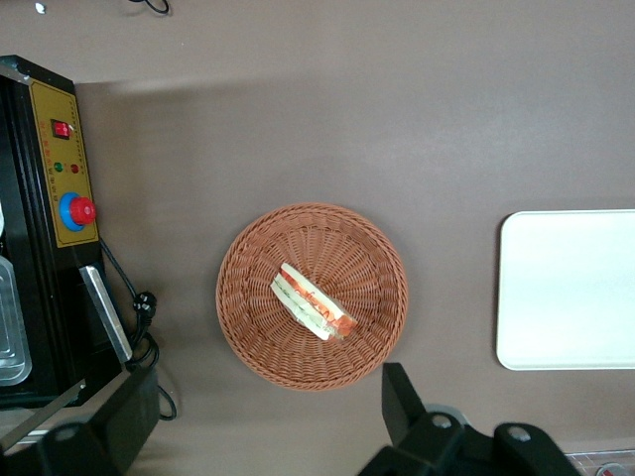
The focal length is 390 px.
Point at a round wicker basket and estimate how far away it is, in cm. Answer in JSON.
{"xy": [249, 327], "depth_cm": 62.8}
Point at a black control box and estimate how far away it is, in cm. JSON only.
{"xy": [62, 178], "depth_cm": 54.8}
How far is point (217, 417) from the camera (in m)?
0.676
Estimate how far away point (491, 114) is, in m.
0.602
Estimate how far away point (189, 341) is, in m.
0.661
